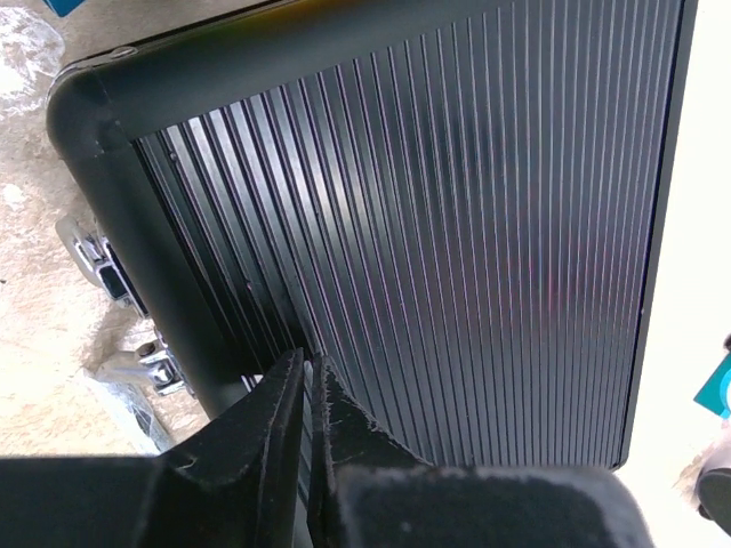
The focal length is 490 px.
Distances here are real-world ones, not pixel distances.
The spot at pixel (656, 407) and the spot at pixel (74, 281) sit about 19.3 inches from each other.
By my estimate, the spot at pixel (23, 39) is 5.3 inches from the camera.
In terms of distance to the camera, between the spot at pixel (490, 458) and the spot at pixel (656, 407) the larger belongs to the spot at pixel (656, 407).
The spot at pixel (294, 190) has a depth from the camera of 5.0 inches.
